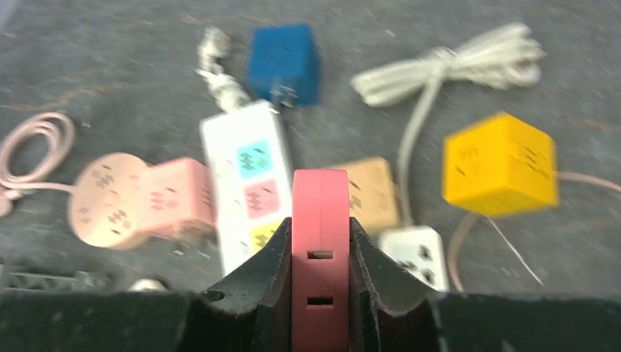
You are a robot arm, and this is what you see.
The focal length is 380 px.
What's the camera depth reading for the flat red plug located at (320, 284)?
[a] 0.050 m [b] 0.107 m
[b] 0.107 m
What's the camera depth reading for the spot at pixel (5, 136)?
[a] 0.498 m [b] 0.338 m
[a] 0.498 m
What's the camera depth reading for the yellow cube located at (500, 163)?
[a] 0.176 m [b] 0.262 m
[b] 0.262 m
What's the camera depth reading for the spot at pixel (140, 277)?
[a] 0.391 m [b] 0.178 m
[a] 0.391 m
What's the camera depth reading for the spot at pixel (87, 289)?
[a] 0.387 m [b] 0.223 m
[a] 0.387 m
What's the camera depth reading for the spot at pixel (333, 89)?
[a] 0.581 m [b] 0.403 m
[b] 0.403 m
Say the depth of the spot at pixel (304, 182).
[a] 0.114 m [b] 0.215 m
[a] 0.114 m
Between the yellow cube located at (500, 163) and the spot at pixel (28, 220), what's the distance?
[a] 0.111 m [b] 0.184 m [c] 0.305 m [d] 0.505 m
[d] 0.505 m
